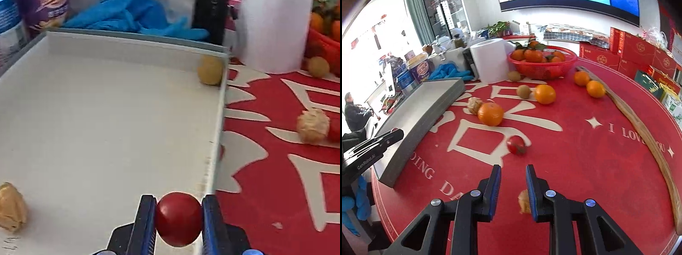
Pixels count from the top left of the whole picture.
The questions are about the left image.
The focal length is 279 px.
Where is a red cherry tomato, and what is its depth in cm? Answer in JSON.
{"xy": [179, 220], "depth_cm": 10.6}
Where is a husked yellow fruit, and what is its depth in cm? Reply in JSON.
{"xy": [7, 206], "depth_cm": 14.1}
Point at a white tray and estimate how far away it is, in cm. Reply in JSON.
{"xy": [75, 114], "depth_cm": 23.2}
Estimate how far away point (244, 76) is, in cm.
29.3
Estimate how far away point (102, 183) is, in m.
0.186
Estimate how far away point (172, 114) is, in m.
0.238
